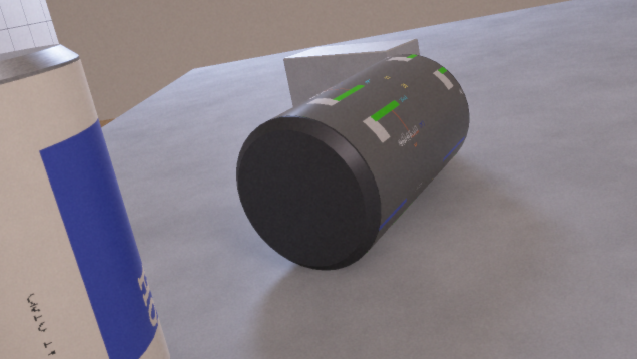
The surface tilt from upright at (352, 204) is 0 degrees.
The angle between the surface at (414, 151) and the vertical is 8 degrees.
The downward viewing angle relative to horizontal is 19 degrees.
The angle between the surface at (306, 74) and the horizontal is 90 degrees.
